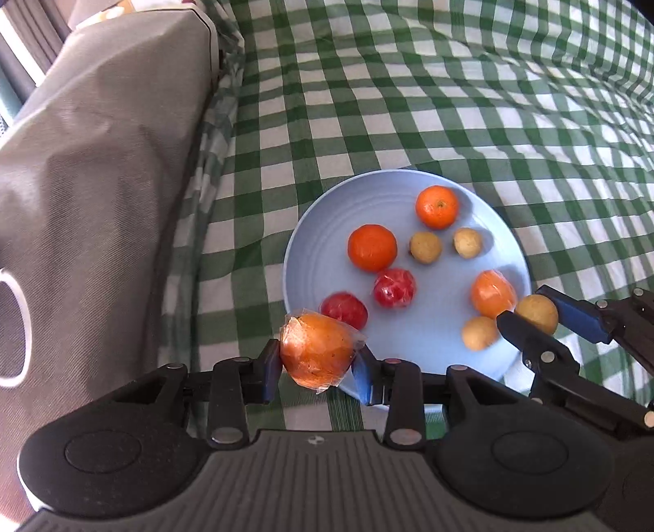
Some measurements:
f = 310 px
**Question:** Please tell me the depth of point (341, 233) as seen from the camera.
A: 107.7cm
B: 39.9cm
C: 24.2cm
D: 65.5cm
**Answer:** C: 24.2cm

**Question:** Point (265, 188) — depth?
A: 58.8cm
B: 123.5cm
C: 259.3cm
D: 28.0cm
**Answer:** D: 28.0cm

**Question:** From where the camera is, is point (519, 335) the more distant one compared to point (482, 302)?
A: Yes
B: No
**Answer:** B: No

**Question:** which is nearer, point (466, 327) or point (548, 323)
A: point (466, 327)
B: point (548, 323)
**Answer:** B: point (548, 323)

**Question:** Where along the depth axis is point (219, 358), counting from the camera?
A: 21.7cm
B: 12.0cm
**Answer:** A: 21.7cm

